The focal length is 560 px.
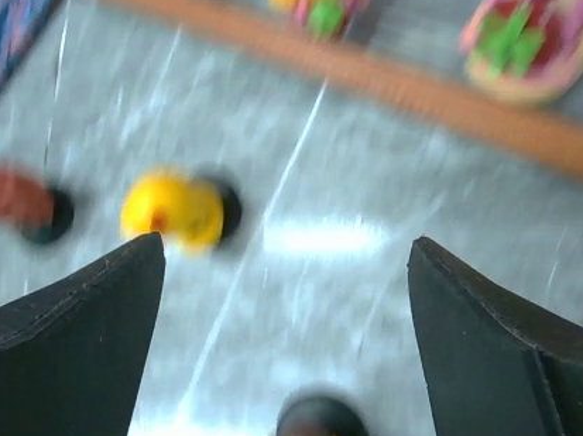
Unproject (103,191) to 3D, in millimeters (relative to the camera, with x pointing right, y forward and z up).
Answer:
(-116, 345, 17)

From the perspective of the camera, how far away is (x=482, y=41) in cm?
21.4

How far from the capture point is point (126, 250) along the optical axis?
131 millimetres

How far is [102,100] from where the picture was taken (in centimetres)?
35.7

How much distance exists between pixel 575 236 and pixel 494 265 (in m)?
0.038

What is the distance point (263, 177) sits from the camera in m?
0.309

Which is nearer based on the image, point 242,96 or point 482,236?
point 482,236

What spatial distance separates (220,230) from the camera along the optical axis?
0.977 ft

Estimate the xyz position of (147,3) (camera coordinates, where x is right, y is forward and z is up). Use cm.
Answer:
(-8.6, 32.6, 12.9)

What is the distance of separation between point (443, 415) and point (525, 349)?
44 mm

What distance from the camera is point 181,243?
28.9 centimetres

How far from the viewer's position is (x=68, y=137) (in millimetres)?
361

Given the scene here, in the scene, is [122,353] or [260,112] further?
[260,112]

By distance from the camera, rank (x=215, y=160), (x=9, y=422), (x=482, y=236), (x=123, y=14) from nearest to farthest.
(x=9, y=422) → (x=482, y=236) → (x=215, y=160) → (x=123, y=14)

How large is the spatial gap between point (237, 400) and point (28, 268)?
163 millimetres

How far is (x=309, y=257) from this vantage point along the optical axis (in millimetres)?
293

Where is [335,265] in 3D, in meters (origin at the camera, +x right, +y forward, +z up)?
(0.023, 0.288, -0.024)

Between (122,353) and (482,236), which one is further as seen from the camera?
(482,236)

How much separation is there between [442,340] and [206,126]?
0.794 feet

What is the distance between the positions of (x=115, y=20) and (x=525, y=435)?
0.365 metres

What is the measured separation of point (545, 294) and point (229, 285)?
0.522ft

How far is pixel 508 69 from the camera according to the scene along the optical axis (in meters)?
0.211

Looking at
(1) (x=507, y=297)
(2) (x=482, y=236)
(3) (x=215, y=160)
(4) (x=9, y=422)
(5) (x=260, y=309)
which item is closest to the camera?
(4) (x=9, y=422)
